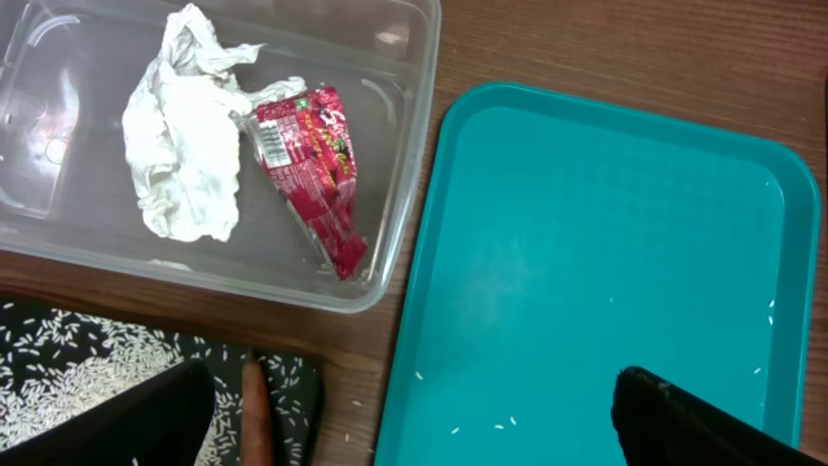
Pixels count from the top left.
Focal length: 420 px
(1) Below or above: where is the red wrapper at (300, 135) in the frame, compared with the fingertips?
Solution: above
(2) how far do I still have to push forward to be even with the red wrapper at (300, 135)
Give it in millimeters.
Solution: approximately 225 mm
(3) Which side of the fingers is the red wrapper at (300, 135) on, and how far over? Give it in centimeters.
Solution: left: 8.0 cm
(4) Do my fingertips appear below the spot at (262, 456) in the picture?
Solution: no
